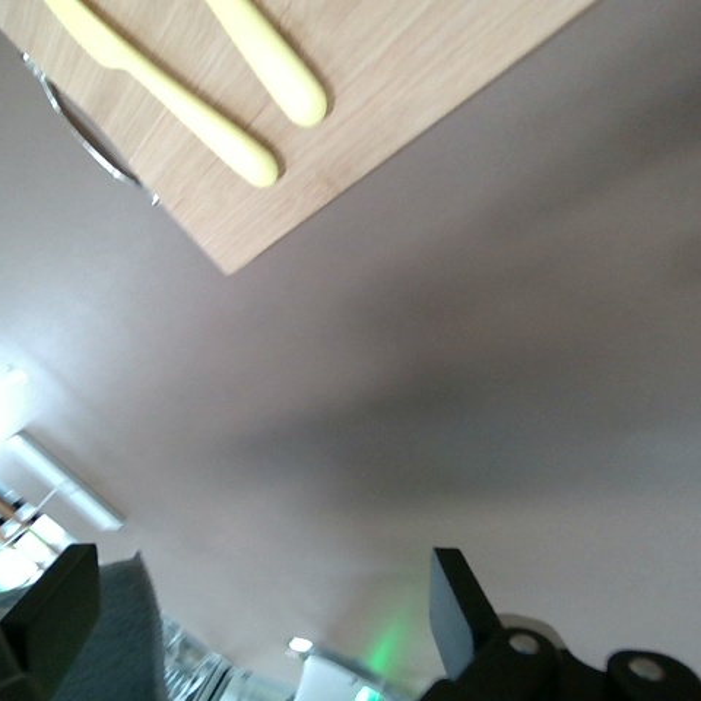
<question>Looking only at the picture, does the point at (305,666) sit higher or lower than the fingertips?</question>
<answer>Lower.</answer>
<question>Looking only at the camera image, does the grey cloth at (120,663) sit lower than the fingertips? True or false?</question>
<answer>True.</answer>
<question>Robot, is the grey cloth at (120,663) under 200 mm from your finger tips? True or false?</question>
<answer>True.</answer>
